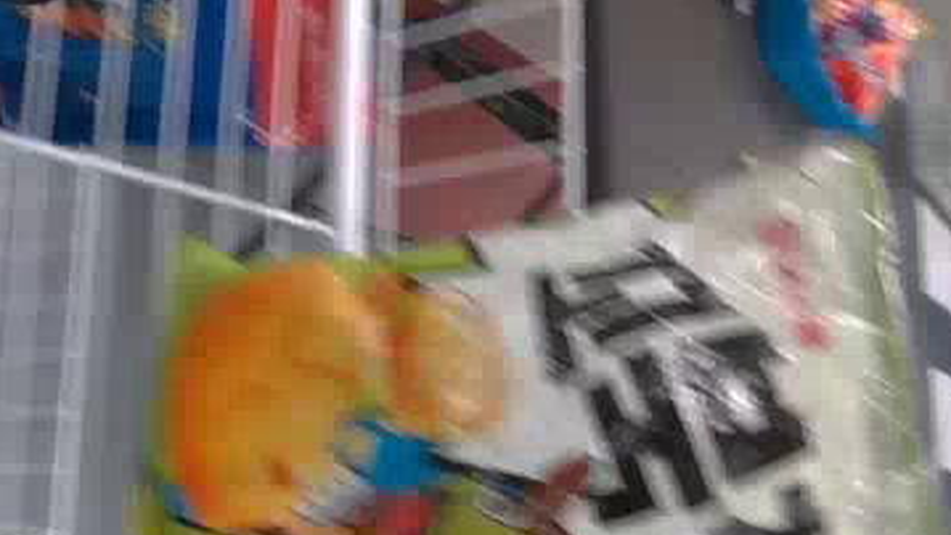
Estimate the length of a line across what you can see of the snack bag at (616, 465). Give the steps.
True size ~ 19.6 cm
Opposite edges: (151, 452), (925, 475)
Size in the image = sqrt((925 - 151)**2 + (475 - 452)**2) = 774 px
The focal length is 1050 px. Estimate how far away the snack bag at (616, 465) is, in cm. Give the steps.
Distance from the camera = focal length * true size / size in the image = 1050 * 19.6 / 774 = 26.6 cm
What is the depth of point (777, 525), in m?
0.242
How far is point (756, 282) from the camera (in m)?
0.271
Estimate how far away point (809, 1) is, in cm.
129.3
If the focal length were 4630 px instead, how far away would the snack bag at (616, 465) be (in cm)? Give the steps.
Distance from the camera = focal length * true size / size in the image = 4630 * 19.6 / 774 = 117.2 cm
